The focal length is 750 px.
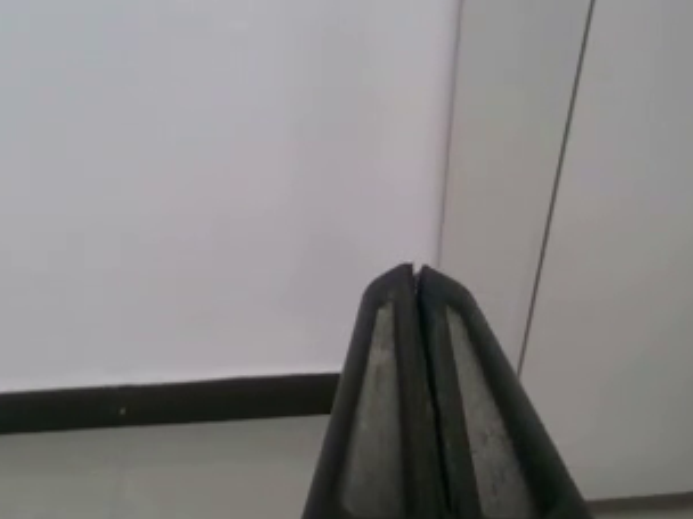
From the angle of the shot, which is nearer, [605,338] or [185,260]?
[605,338]

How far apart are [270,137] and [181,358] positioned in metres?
0.275

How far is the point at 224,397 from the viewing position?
0.833 metres

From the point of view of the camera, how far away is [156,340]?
31.13 inches

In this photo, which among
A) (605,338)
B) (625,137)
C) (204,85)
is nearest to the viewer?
(625,137)

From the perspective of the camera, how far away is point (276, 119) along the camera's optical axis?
0.678 meters

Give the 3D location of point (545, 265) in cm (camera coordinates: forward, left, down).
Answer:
(48.2, -12.9, 0.4)

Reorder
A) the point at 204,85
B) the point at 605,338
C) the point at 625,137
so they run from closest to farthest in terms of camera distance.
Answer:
the point at 625,137
the point at 605,338
the point at 204,85

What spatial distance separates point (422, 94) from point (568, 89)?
0.892 ft

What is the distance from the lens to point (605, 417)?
23.05 inches

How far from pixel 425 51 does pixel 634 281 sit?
0.921 ft

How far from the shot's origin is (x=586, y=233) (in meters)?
0.473

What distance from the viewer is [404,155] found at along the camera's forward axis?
70.8cm

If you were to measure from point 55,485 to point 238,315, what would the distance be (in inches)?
10.79

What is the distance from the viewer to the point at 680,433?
61.2 centimetres

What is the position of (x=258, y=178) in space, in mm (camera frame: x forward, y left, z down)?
(704, 84, -75)

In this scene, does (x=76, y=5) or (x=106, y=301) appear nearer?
(x=76, y=5)

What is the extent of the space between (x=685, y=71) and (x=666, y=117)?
0.089 ft

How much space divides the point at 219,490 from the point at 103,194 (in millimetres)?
336

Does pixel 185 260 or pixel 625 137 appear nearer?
pixel 625 137

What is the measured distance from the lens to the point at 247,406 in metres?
0.845

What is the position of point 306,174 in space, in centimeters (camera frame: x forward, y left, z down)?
(70.9, 3.9, -7.9)

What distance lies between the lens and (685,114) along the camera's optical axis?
0.434m
